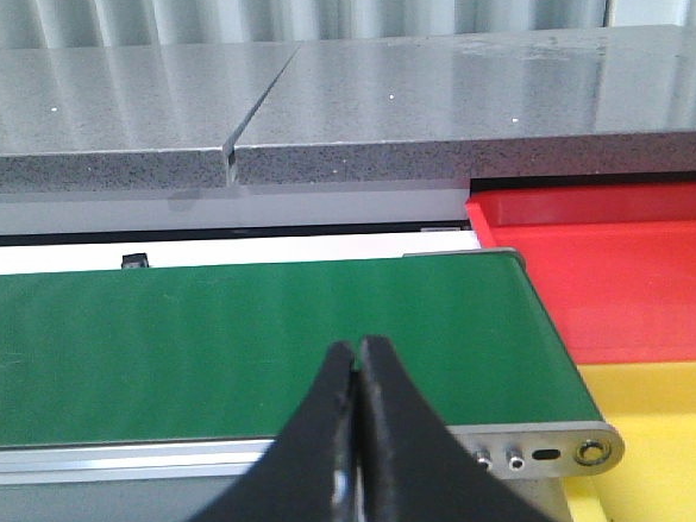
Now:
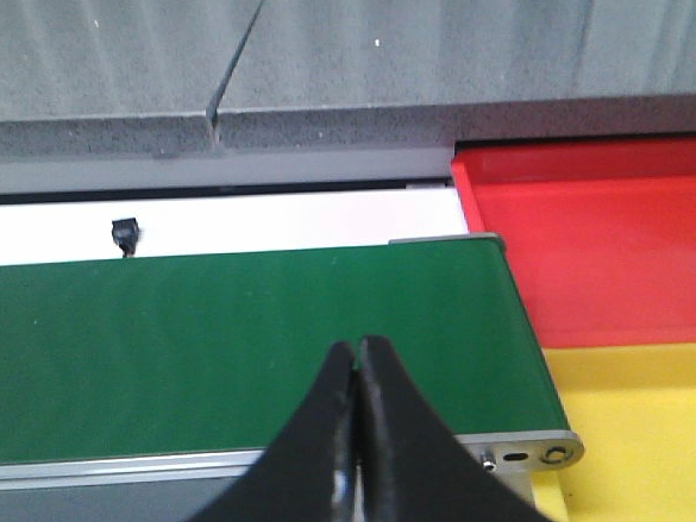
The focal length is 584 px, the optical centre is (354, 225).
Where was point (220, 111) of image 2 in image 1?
[237, 146]
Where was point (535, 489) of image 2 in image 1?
[571, 501]
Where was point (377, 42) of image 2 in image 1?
[392, 96]
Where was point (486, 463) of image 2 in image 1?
[513, 458]
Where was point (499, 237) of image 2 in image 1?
[518, 252]
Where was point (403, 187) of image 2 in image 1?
[418, 230]
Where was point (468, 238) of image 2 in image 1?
[485, 252]
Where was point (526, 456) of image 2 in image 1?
[558, 453]
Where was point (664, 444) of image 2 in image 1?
out of view
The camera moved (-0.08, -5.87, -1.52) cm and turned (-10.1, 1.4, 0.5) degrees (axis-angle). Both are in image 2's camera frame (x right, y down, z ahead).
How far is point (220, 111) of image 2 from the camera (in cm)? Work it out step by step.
Same point in image 1: (237, 146)
Lens distortion: small
Corrected for the turn = (237, 146) rotated by (10.1, -1.4, -0.5) degrees = (216, 38)
Disparity in y = 38 - 111 = -73 px
Pixels from centre = 38 - 225 = -187 px
Depth = (focal length * move down - pixels from centre * move ahead) / disparity = (584 * (-5.87) - (-187) * (-1.52)) / (-73) = (-3428.08 - 284.24) / (-73) = -3712.32 / (-73) = 50.9 cm
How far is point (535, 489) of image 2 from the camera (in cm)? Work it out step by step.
Same point in image 1: (571, 501)
Lens distortion: small
Corrected for the turn = (571, 501) rotated by (10.1, -1.4, -0.5) degrees = (544, 380)
Disparity in y = 380 - 489 = -109 px
Pixels from centre = 380 - 225 = 155 px
Depth = (focal length * move down - pixels from centre * move ahead) / disparity = (584 * (-5.87) - 155 * (-1.52)) / (-109) = (-3428.08 - (-235.6)) / (-109) = -3192.48 / (-109) = 29.3 cm
